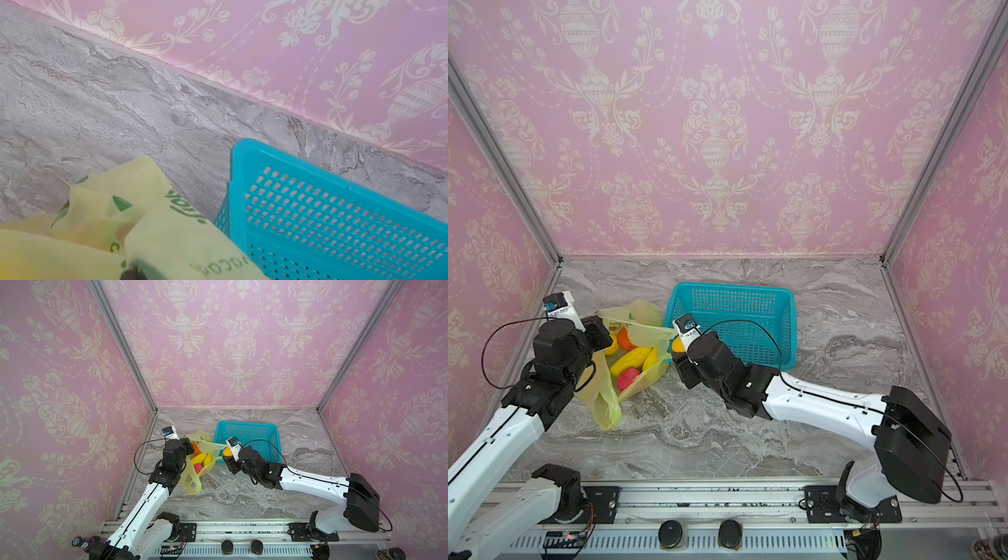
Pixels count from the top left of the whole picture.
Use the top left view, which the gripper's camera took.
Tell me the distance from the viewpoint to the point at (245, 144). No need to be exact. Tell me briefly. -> Somewhere near 15 inches.
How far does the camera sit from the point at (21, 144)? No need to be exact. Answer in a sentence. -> The point at (21, 144) sits about 13 inches away.
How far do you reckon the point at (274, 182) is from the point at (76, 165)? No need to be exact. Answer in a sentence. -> They're about 9 inches apart.
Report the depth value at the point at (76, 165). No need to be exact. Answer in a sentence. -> The camera is 14 inches from the point at (76, 165).
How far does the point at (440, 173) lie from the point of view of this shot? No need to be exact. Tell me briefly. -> About 32 inches.
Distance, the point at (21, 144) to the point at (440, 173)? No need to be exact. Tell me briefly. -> Somewhere around 31 inches.
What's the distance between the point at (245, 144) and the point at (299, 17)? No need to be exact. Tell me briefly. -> Around 11 inches.
